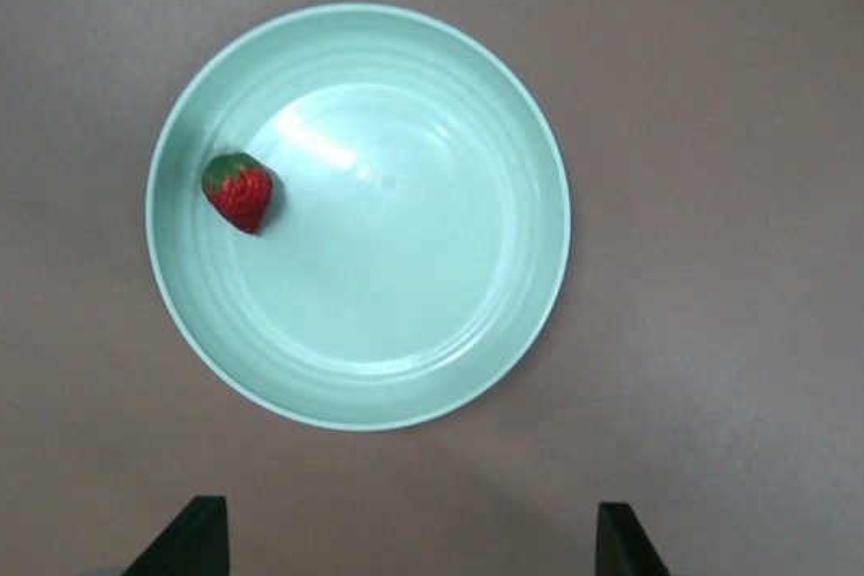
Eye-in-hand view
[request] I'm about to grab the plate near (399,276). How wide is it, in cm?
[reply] 19.8 centimeters
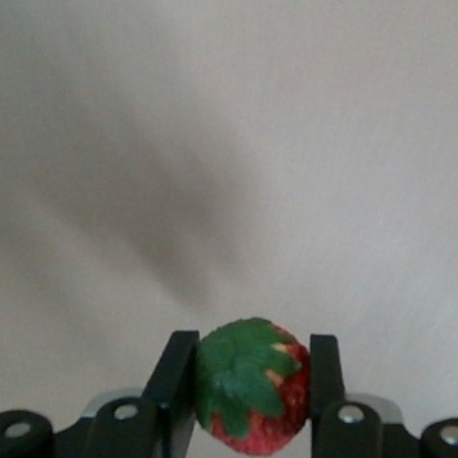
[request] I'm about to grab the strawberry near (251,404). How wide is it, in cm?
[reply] 2.7 centimeters
